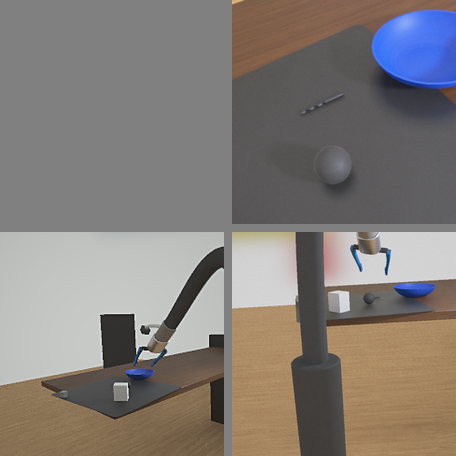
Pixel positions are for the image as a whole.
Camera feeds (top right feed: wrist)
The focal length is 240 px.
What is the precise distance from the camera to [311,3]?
51.7cm

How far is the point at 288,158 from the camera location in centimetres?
29.2

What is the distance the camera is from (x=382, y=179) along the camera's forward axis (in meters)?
0.26

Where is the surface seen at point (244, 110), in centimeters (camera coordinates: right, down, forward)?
(-14.6, -0.2, 35.1)

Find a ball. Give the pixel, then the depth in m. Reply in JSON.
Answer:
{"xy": [332, 164], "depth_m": 0.238}

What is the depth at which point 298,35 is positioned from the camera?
0.45 metres

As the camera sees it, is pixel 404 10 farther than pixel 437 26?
Yes

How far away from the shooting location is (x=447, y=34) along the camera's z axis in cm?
36.7

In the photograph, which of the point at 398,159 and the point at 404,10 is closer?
the point at 398,159

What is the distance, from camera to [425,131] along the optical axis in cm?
28.8

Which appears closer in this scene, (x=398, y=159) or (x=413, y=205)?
(x=413, y=205)

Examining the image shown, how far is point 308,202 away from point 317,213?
0.02m

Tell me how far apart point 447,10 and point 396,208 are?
362 mm

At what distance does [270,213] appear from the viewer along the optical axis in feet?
0.83

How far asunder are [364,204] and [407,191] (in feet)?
0.15

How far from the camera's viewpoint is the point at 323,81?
0.36 metres

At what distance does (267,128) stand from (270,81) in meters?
0.09

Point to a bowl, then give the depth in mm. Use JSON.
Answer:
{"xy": [432, 48], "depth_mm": 368}

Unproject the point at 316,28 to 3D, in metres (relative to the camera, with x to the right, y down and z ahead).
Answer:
(-0.052, -0.159, 0.457)
